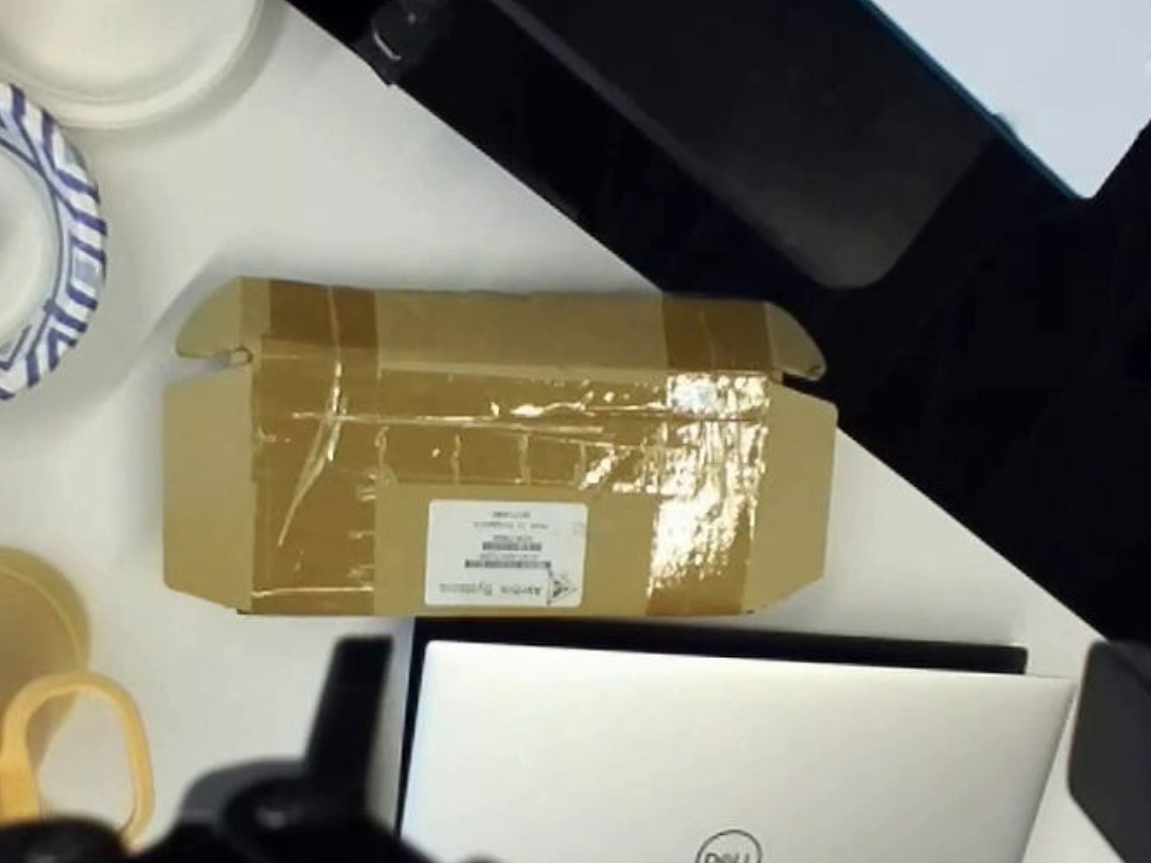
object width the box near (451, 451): 0.142 m
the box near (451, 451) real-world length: 0.304 m
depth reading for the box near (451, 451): 0.536 m
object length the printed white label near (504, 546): 0.072 m
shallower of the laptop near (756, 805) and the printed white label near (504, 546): the printed white label
